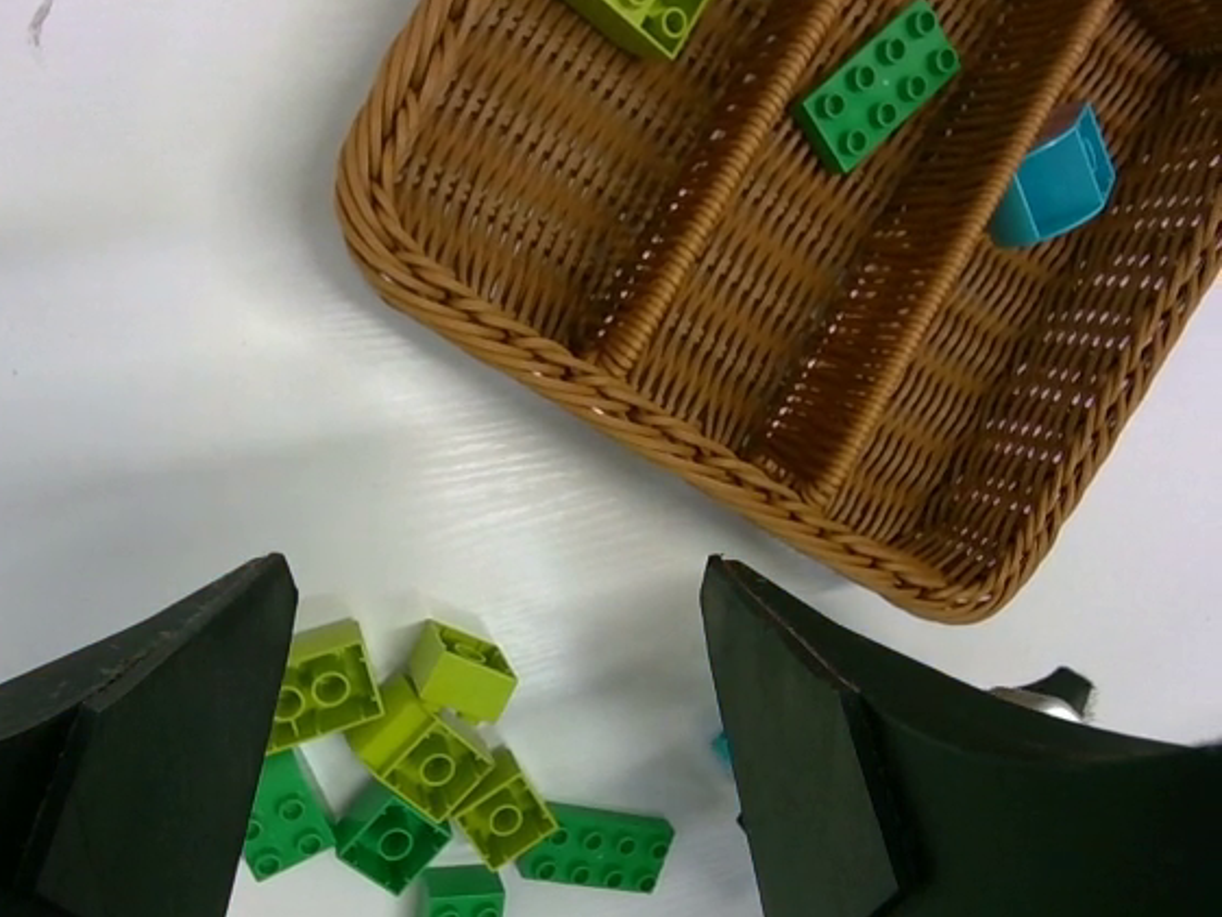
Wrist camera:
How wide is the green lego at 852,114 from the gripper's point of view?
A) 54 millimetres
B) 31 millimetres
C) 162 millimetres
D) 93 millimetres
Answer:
B
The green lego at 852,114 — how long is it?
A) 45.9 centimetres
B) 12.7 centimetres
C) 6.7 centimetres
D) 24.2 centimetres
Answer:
C
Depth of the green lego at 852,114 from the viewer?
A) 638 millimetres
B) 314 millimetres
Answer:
B
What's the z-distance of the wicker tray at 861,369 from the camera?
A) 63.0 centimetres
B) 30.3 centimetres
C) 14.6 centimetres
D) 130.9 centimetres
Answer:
B
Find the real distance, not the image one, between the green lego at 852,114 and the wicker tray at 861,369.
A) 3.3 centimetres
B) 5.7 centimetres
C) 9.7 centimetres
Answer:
C
